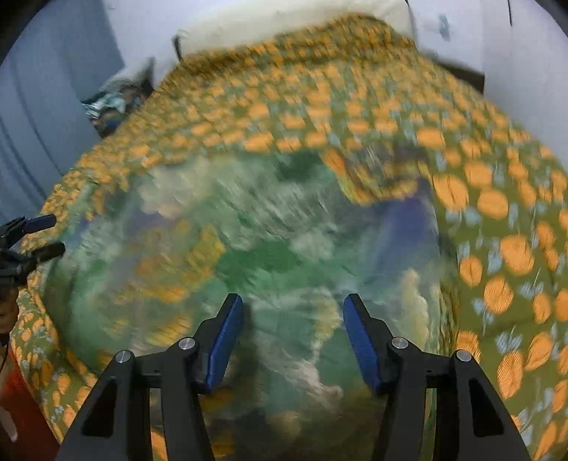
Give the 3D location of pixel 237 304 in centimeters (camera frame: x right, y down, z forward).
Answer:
(-2.3, 3.7, 10.8)

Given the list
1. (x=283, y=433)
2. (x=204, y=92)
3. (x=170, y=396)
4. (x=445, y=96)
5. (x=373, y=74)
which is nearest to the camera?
(x=170, y=396)

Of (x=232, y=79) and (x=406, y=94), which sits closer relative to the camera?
(x=406, y=94)

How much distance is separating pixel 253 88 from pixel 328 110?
379mm

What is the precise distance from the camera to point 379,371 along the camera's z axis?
0.198 ft

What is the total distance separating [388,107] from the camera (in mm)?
374

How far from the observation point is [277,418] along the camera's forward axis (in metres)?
0.09

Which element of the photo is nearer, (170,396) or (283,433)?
(170,396)

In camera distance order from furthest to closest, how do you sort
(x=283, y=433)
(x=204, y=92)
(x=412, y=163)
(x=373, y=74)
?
1. (x=204, y=92)
2. (x=373, y=74)
3. (x=412, y=163)
4. (x=283, y=433)

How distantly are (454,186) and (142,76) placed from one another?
241.7 centimetres

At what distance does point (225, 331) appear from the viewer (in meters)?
0.09

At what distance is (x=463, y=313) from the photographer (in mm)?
133

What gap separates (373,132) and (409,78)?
0.45 m

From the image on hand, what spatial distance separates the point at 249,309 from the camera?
0.13 metres

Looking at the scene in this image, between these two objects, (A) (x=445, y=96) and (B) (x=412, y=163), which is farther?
(A) (x=445, y=96)

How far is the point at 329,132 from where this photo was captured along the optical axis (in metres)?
0.34

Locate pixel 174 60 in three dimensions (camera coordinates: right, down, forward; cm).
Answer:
(-98.4, -153.8, 144.6)

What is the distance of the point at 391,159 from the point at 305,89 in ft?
1.29

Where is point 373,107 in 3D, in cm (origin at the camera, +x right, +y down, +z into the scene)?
(17.6, -24.8, 38.3)

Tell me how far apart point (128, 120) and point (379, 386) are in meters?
1.61

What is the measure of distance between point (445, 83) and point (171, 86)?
158.4 centimetres

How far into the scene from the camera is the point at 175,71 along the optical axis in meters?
1.22

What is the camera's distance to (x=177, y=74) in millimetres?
1211
